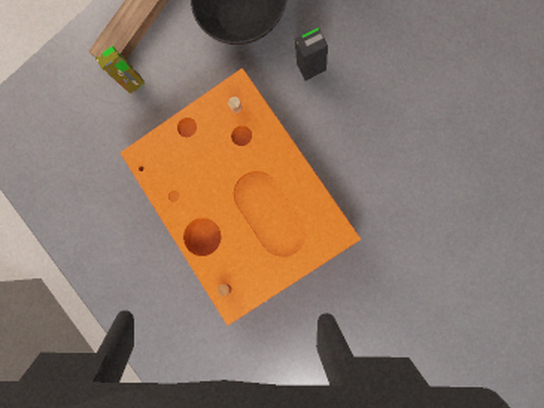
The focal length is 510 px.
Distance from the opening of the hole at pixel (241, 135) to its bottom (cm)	1.3
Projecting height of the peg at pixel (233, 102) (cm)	1.5
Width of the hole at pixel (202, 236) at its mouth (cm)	3.5
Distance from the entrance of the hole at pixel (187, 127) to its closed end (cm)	1.0
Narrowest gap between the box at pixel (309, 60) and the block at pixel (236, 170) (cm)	4.6
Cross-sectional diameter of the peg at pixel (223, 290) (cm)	1.0
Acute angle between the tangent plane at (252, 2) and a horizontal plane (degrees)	0
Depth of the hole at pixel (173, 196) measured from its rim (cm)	0.4
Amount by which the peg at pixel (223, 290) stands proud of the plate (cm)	1.5
